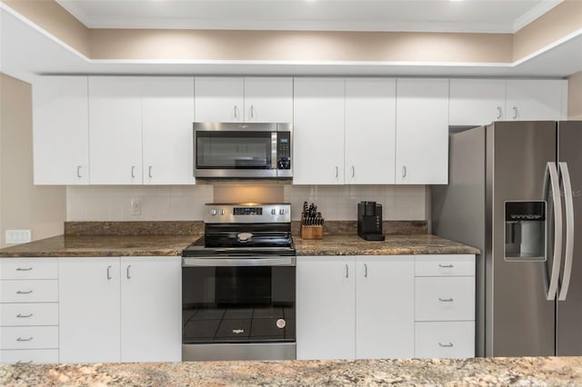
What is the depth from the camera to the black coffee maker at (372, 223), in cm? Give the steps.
Edge pixels: (370, 201), (370, 240)
Actual size parallel to the image plane ~ 32.0 cm
Size in the image = 240 - 201 = 39 px
Focal length ~ 350 px
Distance from the camera = focal length * actual size / size in the image = 350 * 32.0 / 39 = 287.2 cm
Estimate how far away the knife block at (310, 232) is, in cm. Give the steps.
Edge pixels: (300, 232), (323, 232)
Actual size parallel to the image plane ~ 18.4 cm
Size in the image = 323 - 300 = 23 px
Distance from the camera = focal length * actual size / size in the image = 350 * 18.4 / 23 = 280.0 cm
